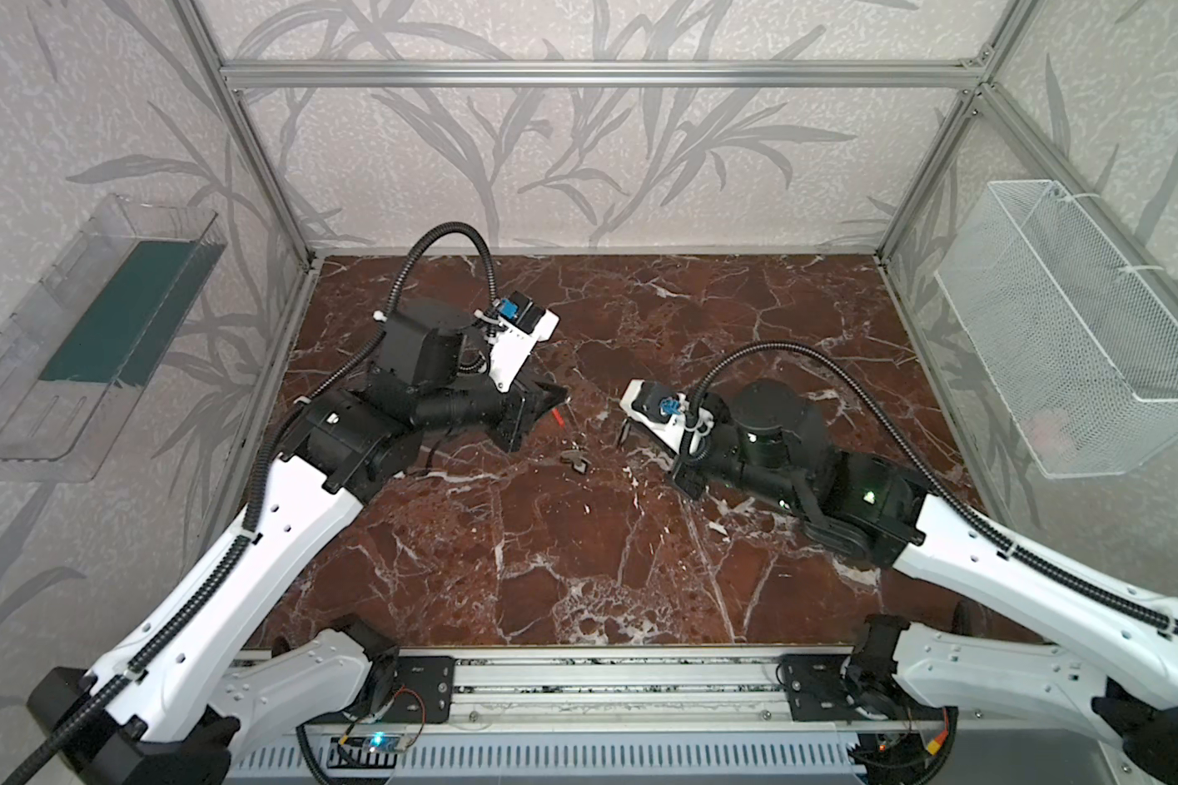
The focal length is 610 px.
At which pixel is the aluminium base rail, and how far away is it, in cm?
(715, 690), 76.0 cm
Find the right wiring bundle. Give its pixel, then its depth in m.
(892, 763), 0.736 m
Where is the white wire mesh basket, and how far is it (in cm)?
(1090, 389), 78.2 cm
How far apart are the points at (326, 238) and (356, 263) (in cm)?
9.3
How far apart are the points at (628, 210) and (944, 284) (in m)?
0.56
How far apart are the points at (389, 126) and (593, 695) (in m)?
0.92
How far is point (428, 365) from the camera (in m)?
0.52
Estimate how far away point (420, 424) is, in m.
0.51
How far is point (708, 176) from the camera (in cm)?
116.1
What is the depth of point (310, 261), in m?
1.26
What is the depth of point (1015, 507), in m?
0.94
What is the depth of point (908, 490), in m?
0.50
